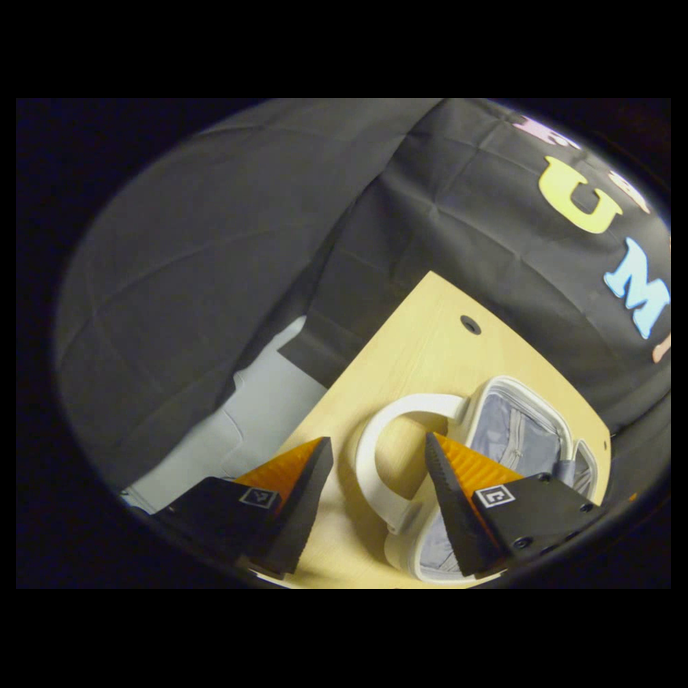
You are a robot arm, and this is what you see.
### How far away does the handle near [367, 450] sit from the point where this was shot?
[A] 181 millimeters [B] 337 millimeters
A

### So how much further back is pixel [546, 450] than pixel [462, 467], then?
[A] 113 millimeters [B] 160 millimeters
A

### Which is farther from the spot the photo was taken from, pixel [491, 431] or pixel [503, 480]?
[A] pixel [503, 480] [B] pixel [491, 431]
B

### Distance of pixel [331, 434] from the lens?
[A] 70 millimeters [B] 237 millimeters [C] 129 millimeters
B

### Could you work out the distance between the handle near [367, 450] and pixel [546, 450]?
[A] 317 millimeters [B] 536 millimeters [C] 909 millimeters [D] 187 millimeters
A

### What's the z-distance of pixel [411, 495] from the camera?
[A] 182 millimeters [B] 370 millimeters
A

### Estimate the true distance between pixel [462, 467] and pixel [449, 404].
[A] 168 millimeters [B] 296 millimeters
A

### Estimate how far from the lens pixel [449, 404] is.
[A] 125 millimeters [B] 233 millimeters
B

